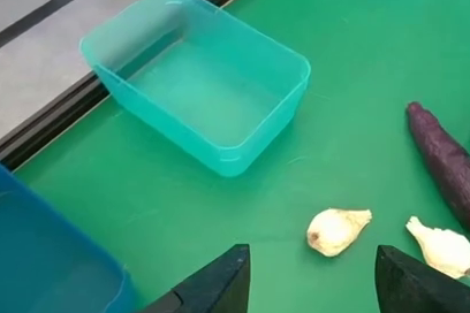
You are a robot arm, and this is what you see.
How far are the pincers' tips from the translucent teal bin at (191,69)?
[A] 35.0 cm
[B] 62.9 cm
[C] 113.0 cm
A
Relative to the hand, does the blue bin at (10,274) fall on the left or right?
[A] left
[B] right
A
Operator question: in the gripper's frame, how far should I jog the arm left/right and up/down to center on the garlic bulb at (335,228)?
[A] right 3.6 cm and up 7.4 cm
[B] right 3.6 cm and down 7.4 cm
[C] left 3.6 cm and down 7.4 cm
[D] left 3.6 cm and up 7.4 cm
B
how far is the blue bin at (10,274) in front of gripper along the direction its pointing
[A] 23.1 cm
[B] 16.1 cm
B
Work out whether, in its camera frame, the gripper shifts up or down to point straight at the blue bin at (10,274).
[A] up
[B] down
B
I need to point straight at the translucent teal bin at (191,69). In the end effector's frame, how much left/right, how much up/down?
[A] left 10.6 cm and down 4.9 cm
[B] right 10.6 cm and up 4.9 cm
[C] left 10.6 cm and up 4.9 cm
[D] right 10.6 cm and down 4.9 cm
C
